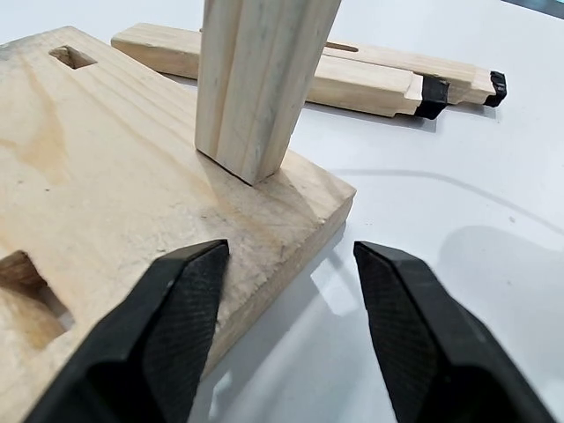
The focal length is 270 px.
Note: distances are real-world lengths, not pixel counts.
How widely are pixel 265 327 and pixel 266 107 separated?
9.0cm

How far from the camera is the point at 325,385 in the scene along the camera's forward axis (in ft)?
0.331

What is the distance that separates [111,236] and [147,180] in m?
0.031

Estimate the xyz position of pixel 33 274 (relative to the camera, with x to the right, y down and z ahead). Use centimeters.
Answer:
(-9.5, 1.7, 9.9)

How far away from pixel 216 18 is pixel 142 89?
8.9 centimetres

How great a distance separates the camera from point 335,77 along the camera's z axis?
0.196m

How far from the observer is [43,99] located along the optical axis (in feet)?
0.505

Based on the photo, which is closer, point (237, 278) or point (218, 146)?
point (237, 278)

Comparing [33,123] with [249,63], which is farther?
[33,123]

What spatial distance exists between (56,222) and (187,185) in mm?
50

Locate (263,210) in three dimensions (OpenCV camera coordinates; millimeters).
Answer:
(-10, -8, 112)

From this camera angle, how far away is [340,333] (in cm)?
11.3

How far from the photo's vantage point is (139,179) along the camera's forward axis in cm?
11.8

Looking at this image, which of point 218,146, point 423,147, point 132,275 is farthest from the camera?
point 423,147

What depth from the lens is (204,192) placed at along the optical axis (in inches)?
4.56

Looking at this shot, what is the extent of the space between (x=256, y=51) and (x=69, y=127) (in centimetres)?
11.0

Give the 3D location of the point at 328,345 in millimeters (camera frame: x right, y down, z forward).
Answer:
(17, 47, 110)

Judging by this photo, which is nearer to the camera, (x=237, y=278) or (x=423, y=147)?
(x=237, y=278)

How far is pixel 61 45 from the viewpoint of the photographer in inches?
7.84

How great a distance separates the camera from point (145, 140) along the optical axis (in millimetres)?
133

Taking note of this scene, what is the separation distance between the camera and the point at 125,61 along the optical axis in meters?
0.181

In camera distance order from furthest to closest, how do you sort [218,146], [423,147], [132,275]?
[423,147] > [218,146] > [132,275]

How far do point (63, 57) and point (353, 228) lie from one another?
0.836 feet
